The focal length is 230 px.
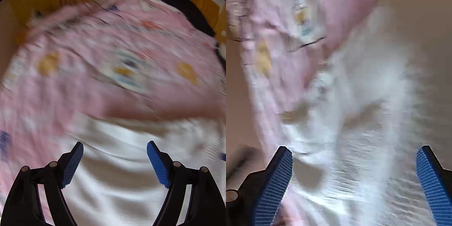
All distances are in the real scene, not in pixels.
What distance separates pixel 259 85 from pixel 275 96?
222mm

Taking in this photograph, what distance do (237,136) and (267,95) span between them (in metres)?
0.910

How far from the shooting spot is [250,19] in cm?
88.8

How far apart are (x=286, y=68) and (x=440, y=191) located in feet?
1.791

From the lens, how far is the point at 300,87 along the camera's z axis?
53.0cm

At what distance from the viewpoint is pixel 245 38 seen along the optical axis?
101.9cm

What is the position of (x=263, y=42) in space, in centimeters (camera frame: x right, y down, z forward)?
(-25.7, -23.3, 74.4)

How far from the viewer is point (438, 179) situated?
9.3cm

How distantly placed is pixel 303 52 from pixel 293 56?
5.8cm

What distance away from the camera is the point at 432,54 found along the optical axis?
0.200m

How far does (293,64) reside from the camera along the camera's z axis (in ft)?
1.777

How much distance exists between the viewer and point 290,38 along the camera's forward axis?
53.3 centimetres

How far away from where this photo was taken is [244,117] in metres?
1.613

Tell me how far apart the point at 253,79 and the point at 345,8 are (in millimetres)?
776

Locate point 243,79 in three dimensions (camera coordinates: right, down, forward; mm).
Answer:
(-725, -242, 1671)

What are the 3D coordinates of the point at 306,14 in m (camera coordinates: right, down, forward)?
(-0.068, -0.197, 0.442)

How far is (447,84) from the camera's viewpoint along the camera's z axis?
19.5 centimetres
